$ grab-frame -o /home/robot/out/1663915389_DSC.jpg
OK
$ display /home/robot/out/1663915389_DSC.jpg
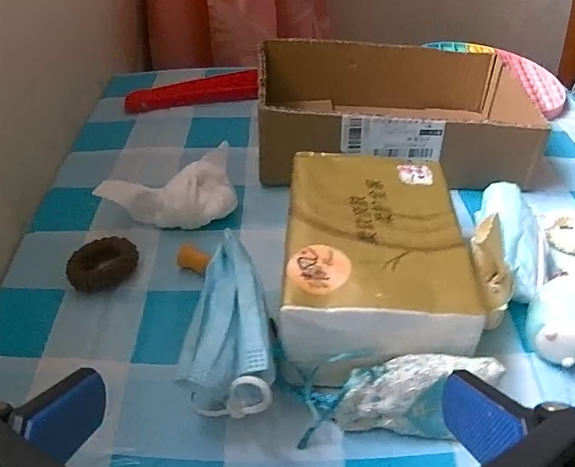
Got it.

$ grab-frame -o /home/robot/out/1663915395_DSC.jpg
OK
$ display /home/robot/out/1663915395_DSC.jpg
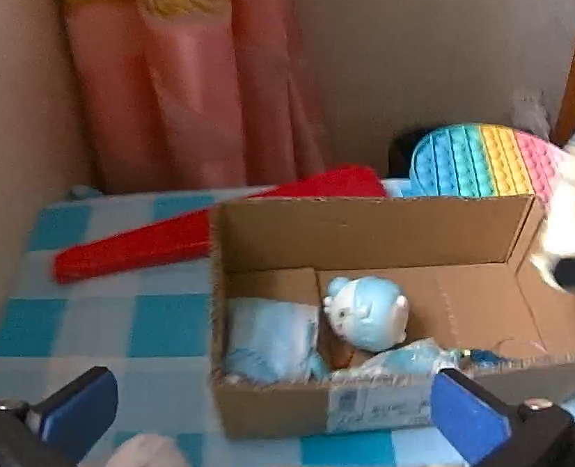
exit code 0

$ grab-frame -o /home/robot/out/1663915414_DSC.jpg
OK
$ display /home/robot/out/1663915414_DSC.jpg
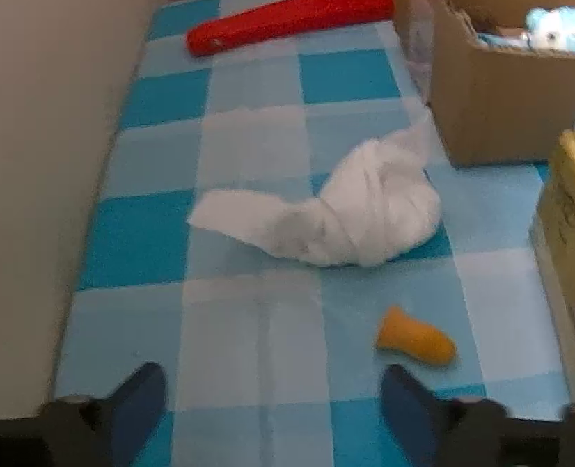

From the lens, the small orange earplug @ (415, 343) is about 6.7 in away.
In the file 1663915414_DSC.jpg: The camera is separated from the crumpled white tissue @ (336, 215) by 7.4 in.
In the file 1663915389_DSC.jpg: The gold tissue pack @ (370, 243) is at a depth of 9.8 in.
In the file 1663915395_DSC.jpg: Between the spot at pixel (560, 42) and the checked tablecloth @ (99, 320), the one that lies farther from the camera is the spot at pixel (560, 42).
